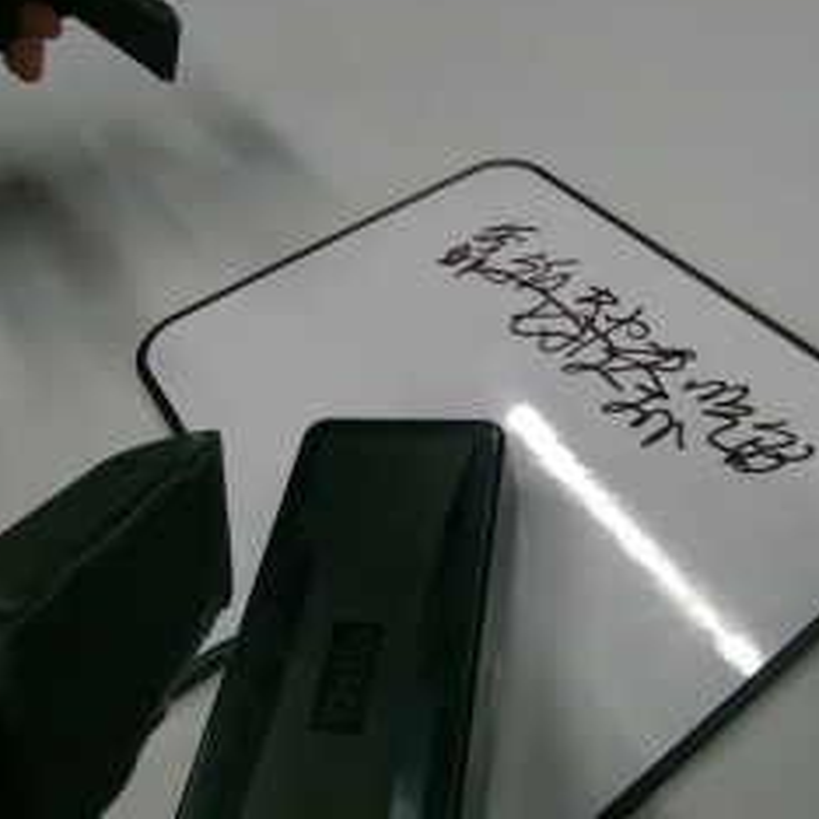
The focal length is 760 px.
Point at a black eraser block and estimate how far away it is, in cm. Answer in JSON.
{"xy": [348, 733], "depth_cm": 13.5}
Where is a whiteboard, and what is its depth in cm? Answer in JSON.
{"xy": [733, 481], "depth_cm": 19.7}
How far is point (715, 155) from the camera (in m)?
0.299
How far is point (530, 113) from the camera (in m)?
0.332
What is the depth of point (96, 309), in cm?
26.9
